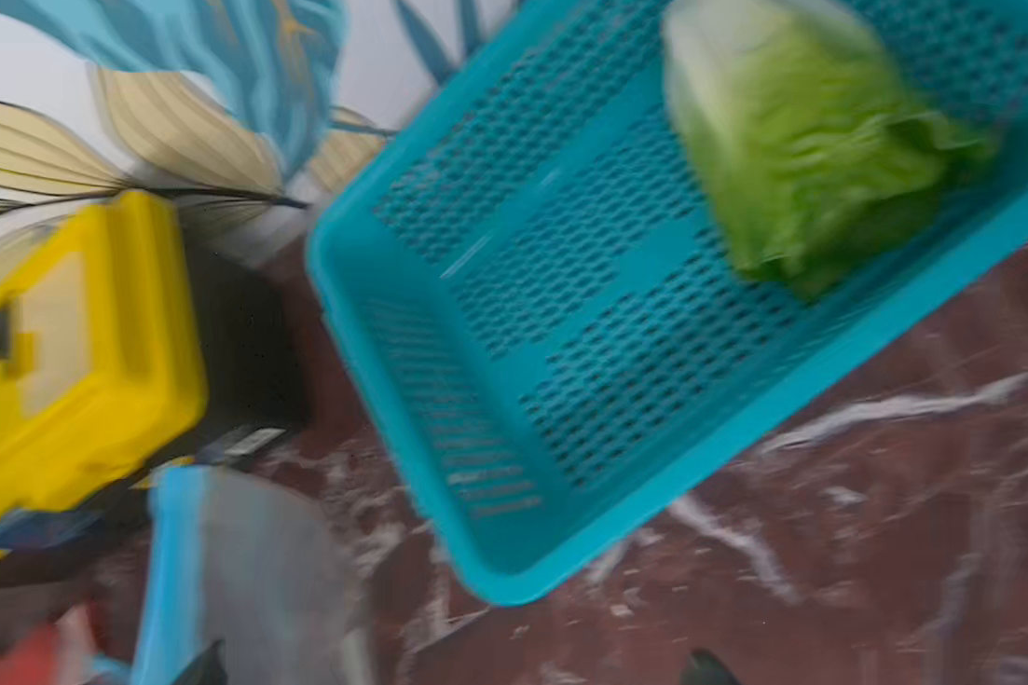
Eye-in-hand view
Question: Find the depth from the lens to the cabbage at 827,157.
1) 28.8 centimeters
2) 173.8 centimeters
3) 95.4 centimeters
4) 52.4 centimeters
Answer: 1

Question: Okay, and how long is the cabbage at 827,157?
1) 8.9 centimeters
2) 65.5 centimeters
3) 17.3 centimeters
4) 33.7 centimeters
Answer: 3

